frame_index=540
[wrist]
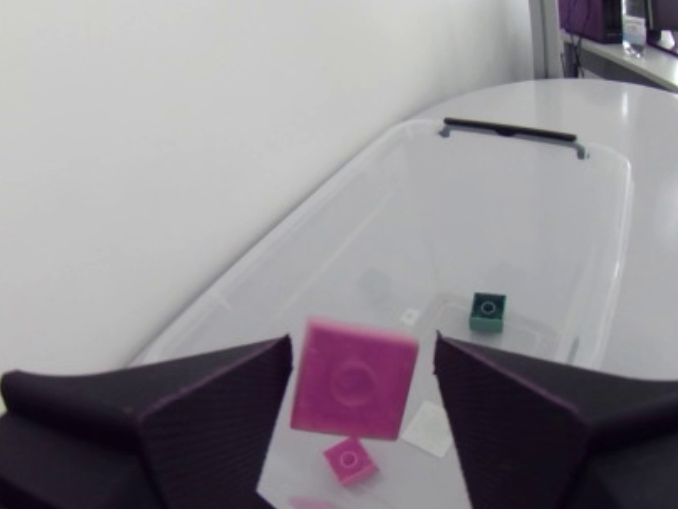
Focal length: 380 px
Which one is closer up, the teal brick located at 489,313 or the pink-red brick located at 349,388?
pink-red brick

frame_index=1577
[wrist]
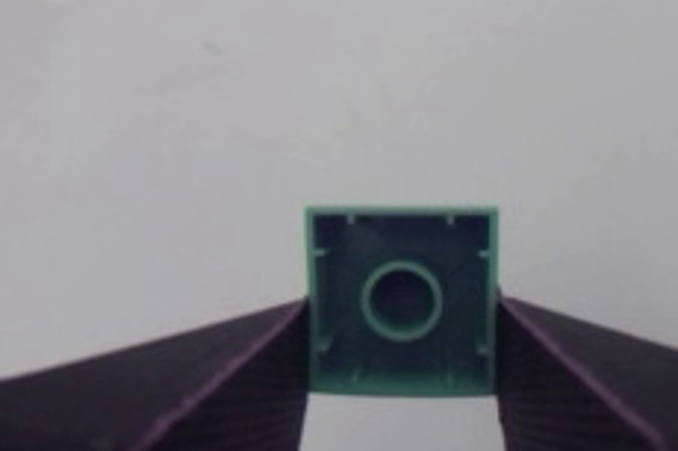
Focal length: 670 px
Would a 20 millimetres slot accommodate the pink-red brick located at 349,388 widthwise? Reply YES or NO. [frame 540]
NO

